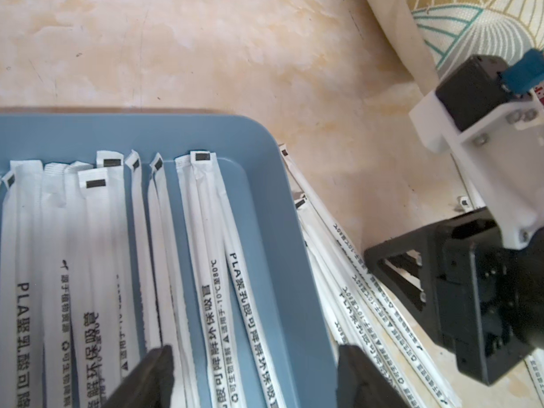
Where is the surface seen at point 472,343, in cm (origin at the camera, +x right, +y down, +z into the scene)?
(9.5, 6.2, 15.2)

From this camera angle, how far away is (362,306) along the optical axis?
22.8 centimetres

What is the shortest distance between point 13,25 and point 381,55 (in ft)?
1.09

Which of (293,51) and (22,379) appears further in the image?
(293,51)

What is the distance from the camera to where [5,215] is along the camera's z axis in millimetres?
143

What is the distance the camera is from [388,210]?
272 millimetres

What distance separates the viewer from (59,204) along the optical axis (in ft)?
0.50

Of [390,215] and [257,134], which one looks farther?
[390,215]

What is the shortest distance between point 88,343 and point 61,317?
1.8cm

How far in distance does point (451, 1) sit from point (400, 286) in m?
0.20

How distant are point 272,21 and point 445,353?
0.31 m

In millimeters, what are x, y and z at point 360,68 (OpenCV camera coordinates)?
(91, -133, 315)

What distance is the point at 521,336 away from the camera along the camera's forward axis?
0.16 meters

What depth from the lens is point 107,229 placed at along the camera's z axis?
160 mm

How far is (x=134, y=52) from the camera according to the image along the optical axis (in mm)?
208

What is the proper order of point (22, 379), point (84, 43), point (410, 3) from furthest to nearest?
point (410, 3), point (84, 43), point (22, 379)

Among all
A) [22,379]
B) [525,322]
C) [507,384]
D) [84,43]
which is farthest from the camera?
[507,384]

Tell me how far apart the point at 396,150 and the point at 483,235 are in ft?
0.53

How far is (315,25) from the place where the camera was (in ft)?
1.00

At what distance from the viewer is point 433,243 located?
0.17 metres

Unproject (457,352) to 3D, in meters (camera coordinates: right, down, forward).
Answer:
(0.093, 0.070, 0.160)

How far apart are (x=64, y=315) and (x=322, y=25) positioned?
320 mm

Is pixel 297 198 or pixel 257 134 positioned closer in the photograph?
pixel 257 134
